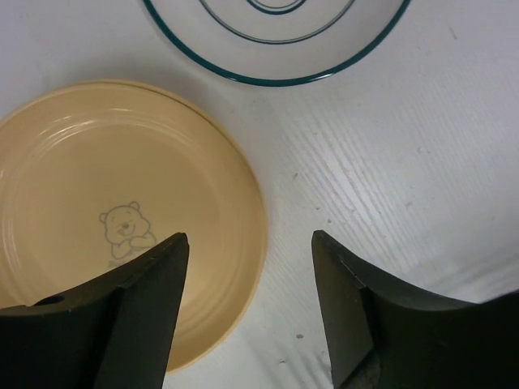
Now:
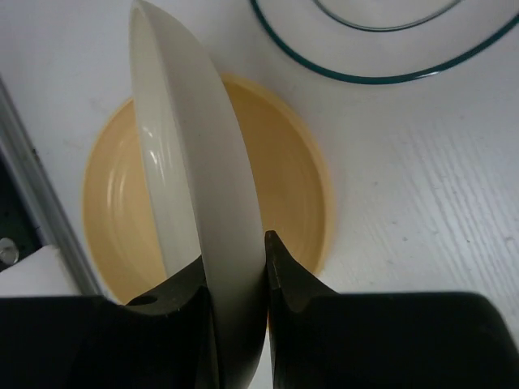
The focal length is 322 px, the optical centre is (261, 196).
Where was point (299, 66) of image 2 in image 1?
[205, 68]
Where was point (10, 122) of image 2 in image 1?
out of view
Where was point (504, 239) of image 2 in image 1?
[406, 205]
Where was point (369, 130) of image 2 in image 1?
[282, 125]
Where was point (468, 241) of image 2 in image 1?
[379, 212]
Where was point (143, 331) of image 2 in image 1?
on the gripper
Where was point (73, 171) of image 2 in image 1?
out of view
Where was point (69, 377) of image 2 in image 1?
on the gripper
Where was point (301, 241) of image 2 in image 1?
[236, 242]
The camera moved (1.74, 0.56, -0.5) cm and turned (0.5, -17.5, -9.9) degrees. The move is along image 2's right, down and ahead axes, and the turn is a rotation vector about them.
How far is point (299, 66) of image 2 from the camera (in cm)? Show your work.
In image 1: (205, 68)
Lens distortion: small
Corrected for the turn = (205, 68) rotated by (-0.5, 17.5, 9.9) degrees = (326, 72)
Shift in x = 326 - 299 = 27 px
Pixels from centre = 326 - 261 = 65 px
Depth = (focal length · move right - pixels from centre · move ahead) / shift = (322 · 1.74 - 65 · (-0.5)) / 27 = (560.28 - (-32.5)) / 27 = 592.78 / 27 = 22.0 cm
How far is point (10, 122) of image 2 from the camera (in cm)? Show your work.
In image 1: out of view, so can't triangulate
Estimated depth ≈ 31.7 cm
